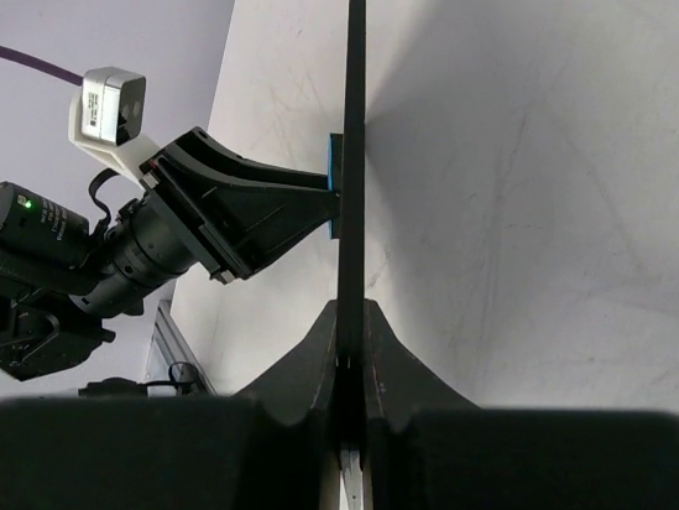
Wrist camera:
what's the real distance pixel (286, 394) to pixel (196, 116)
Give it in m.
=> 0.805m.
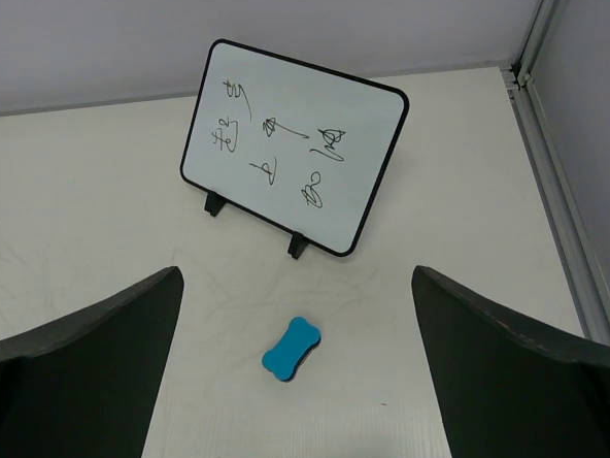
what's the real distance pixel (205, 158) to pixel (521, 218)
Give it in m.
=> 0.441m.
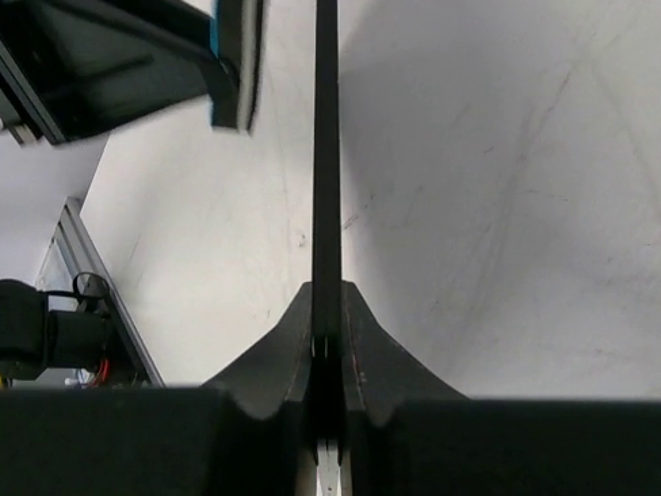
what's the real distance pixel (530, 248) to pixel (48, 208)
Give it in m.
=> 0.752m.
